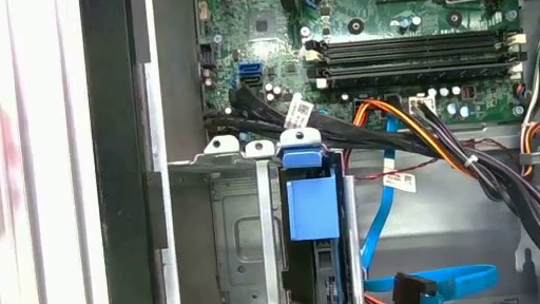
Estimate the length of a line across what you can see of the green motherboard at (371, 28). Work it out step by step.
Real size: about 24.4 cm
Opposite edges: (198, 28), (519, 28)
Apparent size = 519 - 198 = 321 px
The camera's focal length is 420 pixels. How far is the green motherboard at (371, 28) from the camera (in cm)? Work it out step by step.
Depth = focal length * real size / apparent size = 420 * 24.4 / 321 = 31.9 cm
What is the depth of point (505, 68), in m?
0.296
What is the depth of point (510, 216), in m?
0.339
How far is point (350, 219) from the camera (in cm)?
19.2
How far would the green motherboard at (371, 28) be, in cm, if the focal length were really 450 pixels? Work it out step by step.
Depth = focal length * real size / apparent size = 450 * 24.4 / 321 = 34.2 cm
